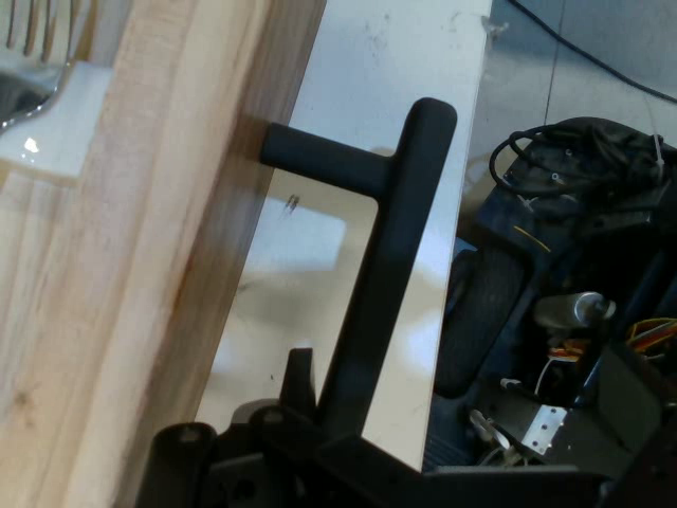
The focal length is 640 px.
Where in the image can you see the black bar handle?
(396, 243)

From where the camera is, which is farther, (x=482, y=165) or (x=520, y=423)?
(x=482, y=165)

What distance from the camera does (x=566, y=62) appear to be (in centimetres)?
128.2

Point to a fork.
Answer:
[33, 26]

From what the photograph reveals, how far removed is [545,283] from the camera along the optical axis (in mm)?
951

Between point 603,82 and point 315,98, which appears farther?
point 603,82

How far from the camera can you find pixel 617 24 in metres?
1.291

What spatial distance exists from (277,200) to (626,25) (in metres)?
1.215

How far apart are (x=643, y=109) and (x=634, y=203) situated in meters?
0.499

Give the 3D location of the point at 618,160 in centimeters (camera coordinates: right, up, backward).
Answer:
(41.0, 13.7, -95.0)

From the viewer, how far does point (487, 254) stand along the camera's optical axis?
934 millimetres

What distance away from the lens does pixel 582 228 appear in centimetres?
94.7

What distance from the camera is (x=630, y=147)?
3.159 feet

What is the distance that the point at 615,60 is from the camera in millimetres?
1285

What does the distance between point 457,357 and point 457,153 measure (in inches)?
24.43

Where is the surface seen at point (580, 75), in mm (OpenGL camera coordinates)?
(479, 353, -1283)

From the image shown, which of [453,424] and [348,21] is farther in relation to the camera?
[453,424]

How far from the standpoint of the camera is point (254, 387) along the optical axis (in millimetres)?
324

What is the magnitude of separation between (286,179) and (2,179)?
0.129 m
